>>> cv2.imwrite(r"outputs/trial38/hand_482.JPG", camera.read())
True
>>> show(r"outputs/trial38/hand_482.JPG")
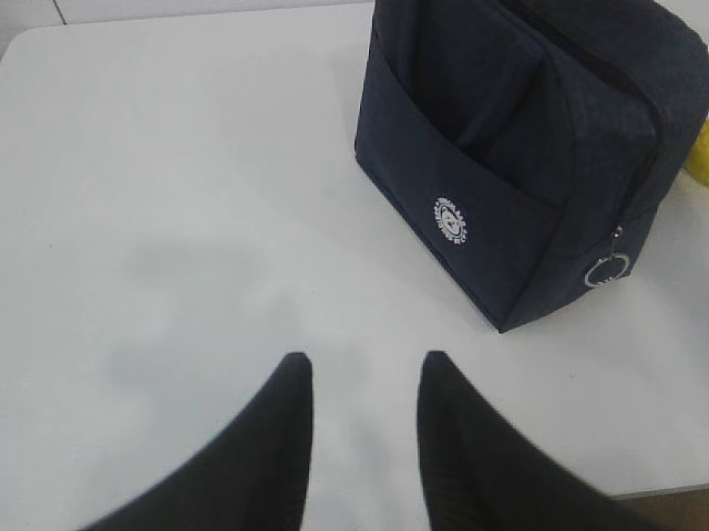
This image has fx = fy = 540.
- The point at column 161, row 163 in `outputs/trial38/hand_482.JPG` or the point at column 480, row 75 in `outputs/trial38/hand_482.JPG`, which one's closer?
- The point at column 480, row 75 in `outputs/trial38/hand_482.JPG`
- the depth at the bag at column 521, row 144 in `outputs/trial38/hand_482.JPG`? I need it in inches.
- Roughly 11.6 inches
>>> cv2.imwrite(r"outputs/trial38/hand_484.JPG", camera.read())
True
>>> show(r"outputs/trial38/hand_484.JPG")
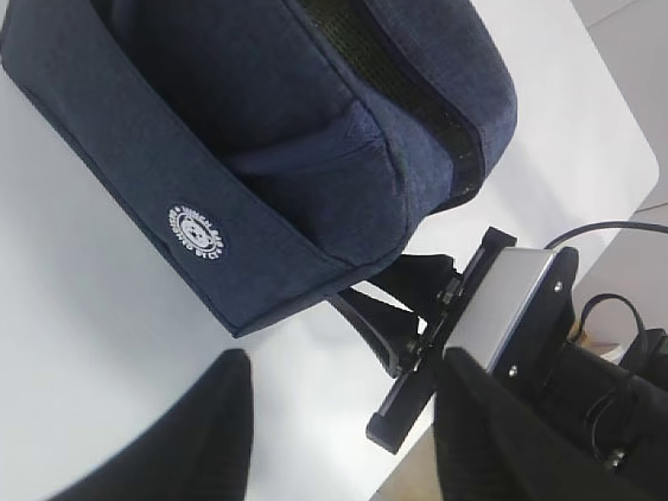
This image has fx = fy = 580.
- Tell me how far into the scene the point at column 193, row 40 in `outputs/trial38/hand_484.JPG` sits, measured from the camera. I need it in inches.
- Roughly 9.4 inches
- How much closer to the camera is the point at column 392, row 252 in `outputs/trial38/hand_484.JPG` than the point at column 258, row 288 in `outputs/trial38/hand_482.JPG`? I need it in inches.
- 5.7 inches
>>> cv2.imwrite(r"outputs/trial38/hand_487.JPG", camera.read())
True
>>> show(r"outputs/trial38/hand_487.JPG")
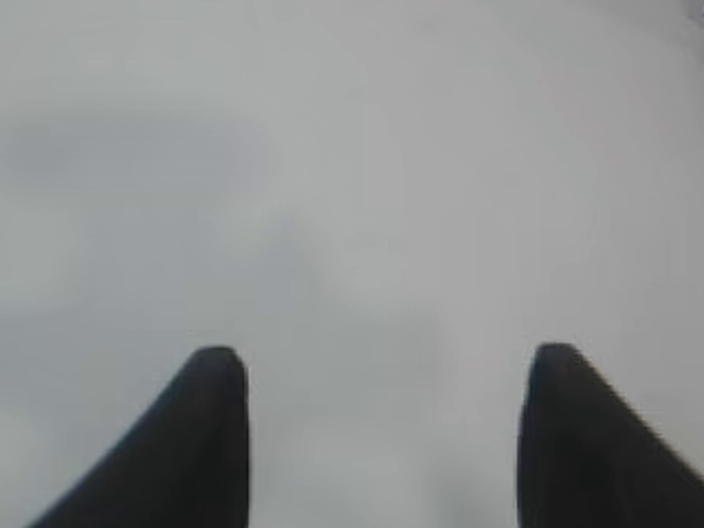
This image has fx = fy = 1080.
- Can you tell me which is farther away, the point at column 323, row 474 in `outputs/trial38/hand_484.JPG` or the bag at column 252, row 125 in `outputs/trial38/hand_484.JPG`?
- The point at column 323, row 474 in `outputs/trial38/hand_484.JPG`
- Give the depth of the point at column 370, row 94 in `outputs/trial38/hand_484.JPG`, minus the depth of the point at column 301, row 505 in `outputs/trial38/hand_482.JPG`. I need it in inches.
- 4.6 inches
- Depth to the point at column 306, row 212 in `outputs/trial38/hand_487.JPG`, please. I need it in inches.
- Roughly 16.3 inches
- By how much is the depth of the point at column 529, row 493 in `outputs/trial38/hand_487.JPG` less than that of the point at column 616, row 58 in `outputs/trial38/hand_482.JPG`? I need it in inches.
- 7.1 inches
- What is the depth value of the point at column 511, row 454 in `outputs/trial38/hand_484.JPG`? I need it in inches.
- Roughly 3.2 inches
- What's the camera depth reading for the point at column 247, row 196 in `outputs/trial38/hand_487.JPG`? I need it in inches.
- Roughly 16.5 inches
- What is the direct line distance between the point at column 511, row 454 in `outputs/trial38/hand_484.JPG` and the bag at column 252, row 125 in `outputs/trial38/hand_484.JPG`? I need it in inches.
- Roughly 7.7 inches
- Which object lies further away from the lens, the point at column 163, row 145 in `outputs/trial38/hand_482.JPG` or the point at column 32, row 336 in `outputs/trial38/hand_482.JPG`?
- The point at column 163, row 145 in `outputs/trial38/hand_482.JPG`
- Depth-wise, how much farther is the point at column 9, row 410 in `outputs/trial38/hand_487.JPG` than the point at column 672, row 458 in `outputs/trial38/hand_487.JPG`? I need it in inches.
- Roughly 11.3 inches
